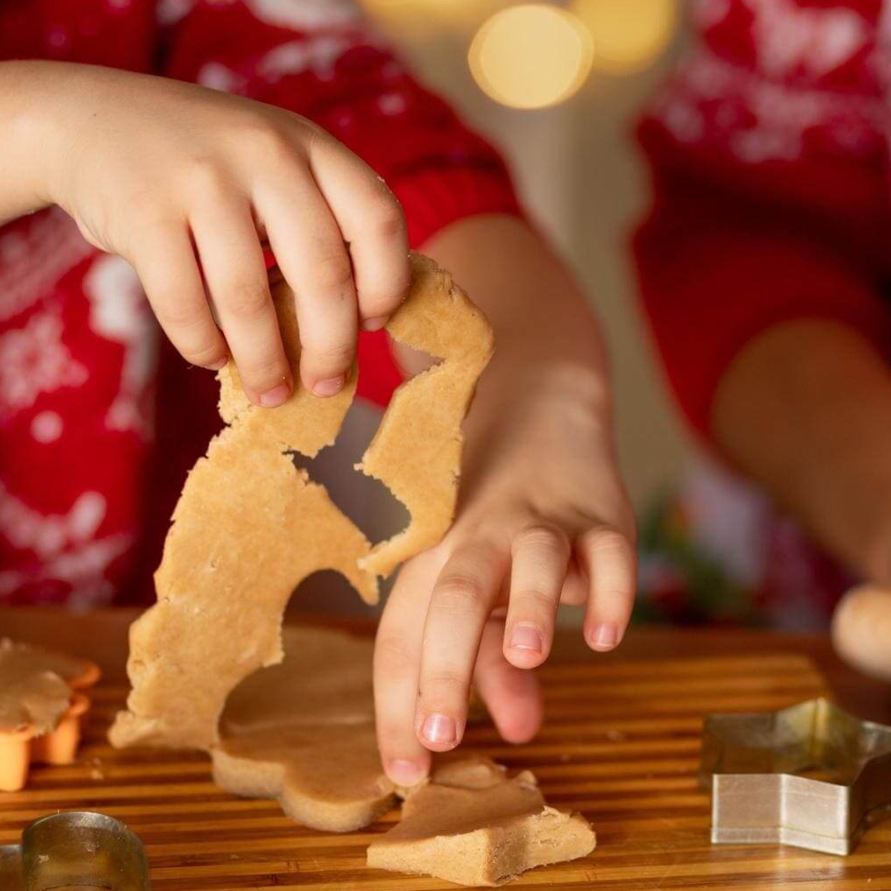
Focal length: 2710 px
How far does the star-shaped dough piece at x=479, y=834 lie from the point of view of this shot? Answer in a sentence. The distance from the camera to the star-shaped dough piece at x=479, y=834 is 28.3 inches.
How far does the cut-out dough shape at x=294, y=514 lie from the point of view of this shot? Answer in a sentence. The distance from the camera to the cut-out dough shape at x=294, y=514 is 30.3 inches.
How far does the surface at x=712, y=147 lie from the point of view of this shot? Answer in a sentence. The distance from the camera to the surface at x=712, y=147 is 44.8 inches.
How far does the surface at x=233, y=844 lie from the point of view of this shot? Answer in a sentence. The distance from the camera to the surface at x=233, y=844 is 29.3 inches.
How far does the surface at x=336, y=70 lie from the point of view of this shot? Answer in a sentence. The distance from the camera to the surface at x=336, y=70 is 37.1 inches.
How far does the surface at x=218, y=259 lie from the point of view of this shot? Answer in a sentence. The distance from the camera to the surface at x=218, y=259 is 27.4 inches.
